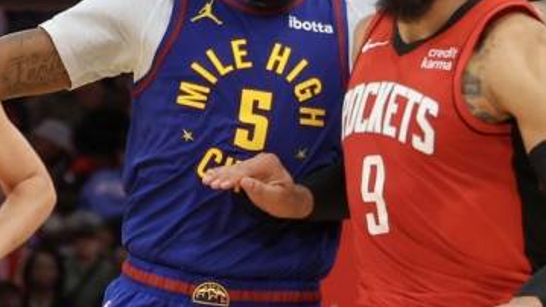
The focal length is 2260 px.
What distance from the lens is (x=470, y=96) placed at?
543cm

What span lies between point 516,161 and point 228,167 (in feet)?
2.68

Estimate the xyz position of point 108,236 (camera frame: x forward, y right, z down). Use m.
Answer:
(16.14, -1.17, 0.59)

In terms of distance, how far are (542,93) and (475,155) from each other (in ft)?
0.85

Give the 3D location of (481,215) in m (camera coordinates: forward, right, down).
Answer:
(5.45, 0.50, 0.15)

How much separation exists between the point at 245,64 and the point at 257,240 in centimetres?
47

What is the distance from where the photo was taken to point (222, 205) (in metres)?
6.02

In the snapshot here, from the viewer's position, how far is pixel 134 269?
6.18 meters

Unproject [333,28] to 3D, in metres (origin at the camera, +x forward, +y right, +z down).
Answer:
(6.15, 0.17, -0.34)

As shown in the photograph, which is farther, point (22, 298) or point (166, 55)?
point (22, 298)

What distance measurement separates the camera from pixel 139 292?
6.14 m

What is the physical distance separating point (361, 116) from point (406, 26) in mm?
255

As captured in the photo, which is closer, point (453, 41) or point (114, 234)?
point (453, 41)

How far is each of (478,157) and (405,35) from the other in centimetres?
42

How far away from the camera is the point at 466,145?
5.44 meters

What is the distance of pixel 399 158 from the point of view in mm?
5528

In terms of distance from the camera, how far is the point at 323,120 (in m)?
6.06

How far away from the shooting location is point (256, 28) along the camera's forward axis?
20.0ft

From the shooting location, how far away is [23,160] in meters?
7.21

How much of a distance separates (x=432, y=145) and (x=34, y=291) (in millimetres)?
10459

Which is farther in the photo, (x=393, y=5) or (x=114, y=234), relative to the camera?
(x=114, y=234)
